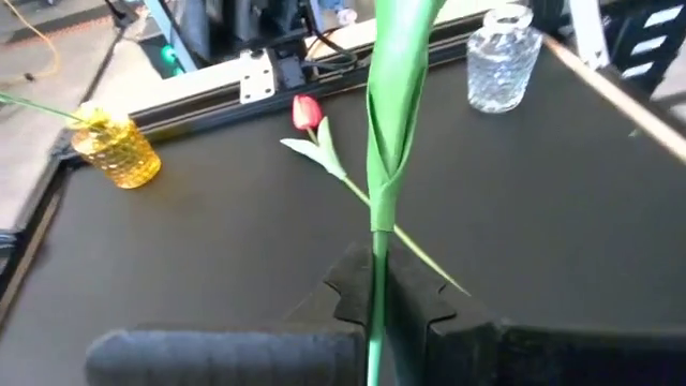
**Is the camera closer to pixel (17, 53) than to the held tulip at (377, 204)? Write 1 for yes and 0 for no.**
0

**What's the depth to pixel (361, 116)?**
~45.0 centimeters

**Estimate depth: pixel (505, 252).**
~29.7 centimeters

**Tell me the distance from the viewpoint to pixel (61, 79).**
~295.7 centimeters

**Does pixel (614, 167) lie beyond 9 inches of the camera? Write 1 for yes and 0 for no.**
1

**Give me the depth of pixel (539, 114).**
~39.2 centimeters

